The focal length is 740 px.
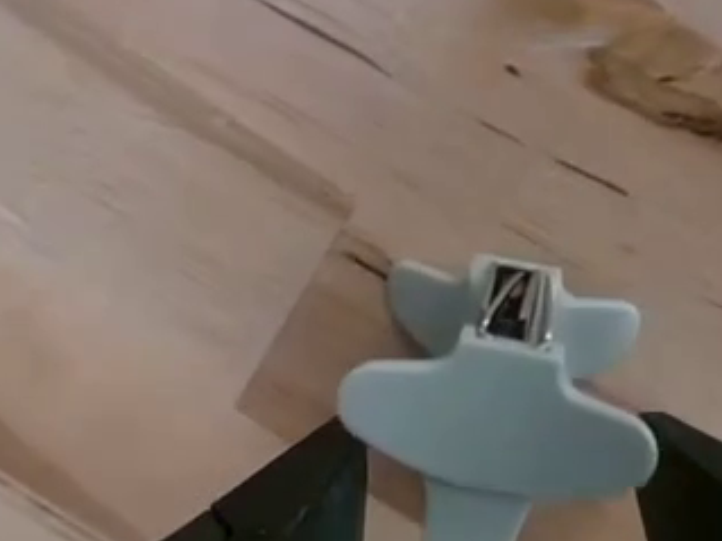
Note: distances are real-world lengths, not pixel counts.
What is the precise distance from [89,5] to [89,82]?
12 millimetres

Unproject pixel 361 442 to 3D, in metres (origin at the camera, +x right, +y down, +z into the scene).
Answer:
(0.000, 0.023, 0.095)

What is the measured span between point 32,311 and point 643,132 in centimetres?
11.3

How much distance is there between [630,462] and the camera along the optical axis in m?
0.087

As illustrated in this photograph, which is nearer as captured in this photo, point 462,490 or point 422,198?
point 462,490

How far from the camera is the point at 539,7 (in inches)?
4.09

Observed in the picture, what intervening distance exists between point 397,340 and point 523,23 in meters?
0.055

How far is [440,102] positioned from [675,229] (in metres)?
0.041

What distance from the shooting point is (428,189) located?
11.7cm

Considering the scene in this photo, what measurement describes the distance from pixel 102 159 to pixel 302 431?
0.059 metres

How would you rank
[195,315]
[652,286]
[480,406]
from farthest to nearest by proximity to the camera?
[195,315]
[652,286]
[480,406]

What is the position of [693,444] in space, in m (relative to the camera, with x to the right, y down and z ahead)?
(0.041, 0.022, 0.086)

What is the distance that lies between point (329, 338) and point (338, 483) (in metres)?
0.048

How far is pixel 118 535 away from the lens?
159mm

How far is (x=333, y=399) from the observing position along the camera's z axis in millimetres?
134

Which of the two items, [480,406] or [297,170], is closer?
[480,406]

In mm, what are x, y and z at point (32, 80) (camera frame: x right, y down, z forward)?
(-53, -31, 127)

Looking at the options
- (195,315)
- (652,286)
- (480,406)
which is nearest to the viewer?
(480,406)

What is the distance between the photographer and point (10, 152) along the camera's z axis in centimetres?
13.3

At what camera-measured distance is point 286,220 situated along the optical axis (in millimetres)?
125

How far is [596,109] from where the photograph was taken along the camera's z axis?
0.349 feet

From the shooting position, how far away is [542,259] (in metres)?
0.116

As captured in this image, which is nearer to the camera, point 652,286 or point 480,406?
point 480,406
